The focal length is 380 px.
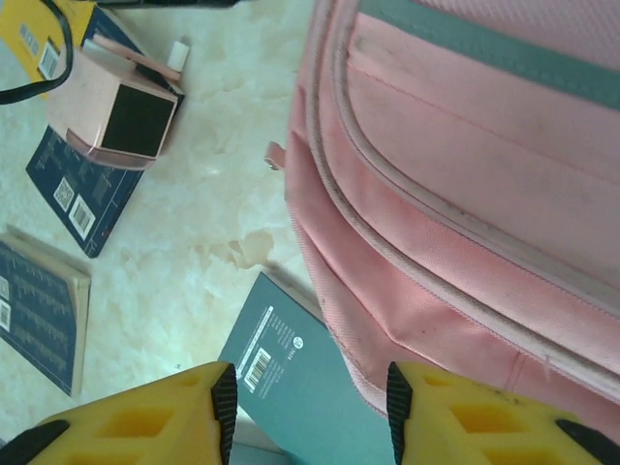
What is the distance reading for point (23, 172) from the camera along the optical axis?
0.438m

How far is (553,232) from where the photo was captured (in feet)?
0.432

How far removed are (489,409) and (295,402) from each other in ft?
0.640

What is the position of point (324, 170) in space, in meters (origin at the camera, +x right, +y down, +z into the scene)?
(0.006, -0.029, 0.169)

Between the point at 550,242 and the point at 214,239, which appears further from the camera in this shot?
the point at 214,239

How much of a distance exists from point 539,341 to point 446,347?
0.116ft

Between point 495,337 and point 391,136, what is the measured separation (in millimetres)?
91

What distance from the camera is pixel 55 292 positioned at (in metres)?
0.386

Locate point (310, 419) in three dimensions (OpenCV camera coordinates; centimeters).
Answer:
(0.0, 11.6, 24.0)

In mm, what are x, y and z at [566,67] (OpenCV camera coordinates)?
(85, -56, 125)

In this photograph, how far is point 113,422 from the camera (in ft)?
0.220

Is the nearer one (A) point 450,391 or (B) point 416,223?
(A) point 450,391

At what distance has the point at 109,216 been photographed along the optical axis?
341 millimetres

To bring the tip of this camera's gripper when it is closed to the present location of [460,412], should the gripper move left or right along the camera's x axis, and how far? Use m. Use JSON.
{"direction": "right", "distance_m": 0.027}

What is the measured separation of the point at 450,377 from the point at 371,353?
8.3 centimetres

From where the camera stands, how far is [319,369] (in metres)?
0.233

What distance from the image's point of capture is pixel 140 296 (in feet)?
1.097

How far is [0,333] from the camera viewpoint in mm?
472

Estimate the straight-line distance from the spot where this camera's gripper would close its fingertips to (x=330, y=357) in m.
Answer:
0.141

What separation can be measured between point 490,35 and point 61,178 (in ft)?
1.289

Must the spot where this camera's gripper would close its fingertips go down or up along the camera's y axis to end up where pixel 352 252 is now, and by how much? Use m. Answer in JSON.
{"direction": "up", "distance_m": 0.028}

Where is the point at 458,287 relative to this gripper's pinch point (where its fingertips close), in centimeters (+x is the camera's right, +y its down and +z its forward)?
(5.6, -1.6, 5.1)

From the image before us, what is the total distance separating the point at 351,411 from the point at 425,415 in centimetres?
17.4

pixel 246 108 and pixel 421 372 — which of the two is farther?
pixel 246 108

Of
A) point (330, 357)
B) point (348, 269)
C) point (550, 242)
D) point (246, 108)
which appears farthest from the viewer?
point (246, 108)

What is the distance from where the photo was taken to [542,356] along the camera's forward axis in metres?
0.133

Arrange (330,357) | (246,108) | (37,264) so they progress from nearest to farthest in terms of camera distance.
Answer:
(330,357) → (246,108) → (37,264)
